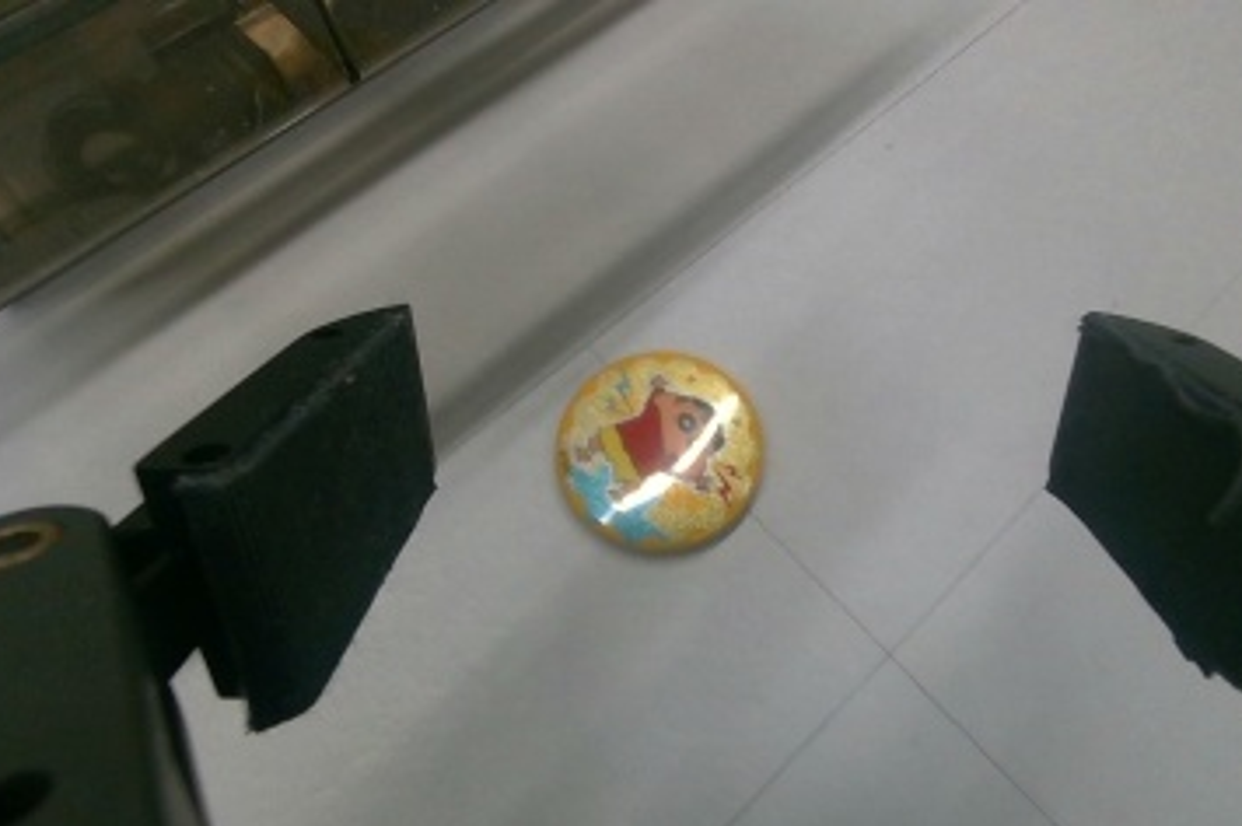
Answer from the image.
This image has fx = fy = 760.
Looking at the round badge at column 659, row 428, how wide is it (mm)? I'd say 42 millimetres.
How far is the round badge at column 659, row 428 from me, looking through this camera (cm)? Maybe 16.0 centimetres.
